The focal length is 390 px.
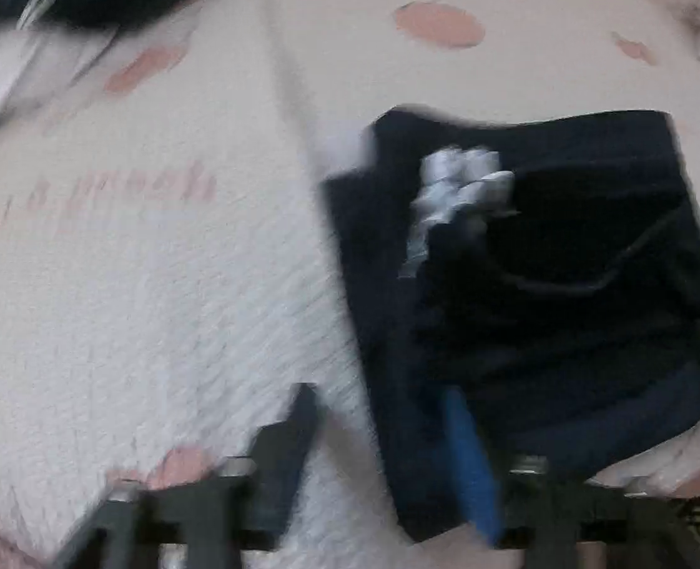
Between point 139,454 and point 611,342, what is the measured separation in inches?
7.40

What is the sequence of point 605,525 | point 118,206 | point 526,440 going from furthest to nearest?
point 118,206
point 526,440
point 605,525

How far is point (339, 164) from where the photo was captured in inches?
6.58

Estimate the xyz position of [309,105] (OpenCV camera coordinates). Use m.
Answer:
(-0.022, -0.090, 0.179)

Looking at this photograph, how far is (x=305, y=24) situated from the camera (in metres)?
0.20

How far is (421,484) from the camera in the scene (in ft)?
0.37

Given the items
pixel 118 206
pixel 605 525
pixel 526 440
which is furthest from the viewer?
pixel 118 206

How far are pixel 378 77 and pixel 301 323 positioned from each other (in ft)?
0.46

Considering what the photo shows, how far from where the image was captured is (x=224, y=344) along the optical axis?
0.14 metres

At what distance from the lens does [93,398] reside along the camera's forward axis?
130 millimetres

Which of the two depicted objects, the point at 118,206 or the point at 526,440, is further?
the point at 118,206

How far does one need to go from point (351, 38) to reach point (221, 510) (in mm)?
239

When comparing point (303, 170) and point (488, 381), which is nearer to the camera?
point (488, 381)

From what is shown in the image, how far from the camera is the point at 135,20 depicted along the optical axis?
0.20 m

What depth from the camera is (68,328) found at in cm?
13.8

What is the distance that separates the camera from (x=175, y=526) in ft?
0.21

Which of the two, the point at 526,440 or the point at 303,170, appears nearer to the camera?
the point at 526,440

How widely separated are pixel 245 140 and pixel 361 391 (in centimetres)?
12.5

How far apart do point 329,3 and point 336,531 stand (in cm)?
29.9

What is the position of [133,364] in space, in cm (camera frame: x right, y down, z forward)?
(-8.8, 3.1, 13.6)

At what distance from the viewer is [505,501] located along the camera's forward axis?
0.07m

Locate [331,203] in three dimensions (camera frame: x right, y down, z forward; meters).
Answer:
(-0.008, -0.033, 0.155)

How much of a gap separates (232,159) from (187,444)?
12.4 cm
